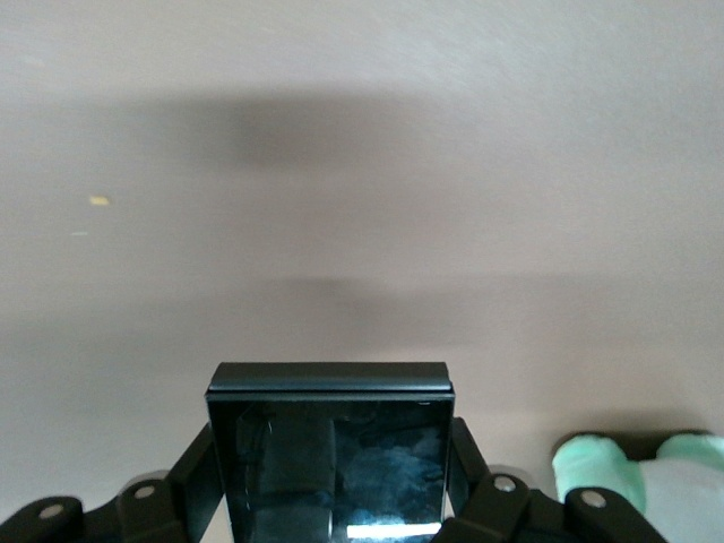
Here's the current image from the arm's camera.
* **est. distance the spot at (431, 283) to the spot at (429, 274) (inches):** 0.2
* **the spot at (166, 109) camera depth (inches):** 7.9
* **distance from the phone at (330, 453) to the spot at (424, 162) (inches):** 5.4
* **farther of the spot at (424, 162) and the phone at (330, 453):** spot at (424, 162)
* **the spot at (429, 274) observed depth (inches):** 9.1
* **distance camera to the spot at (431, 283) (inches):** 9.2
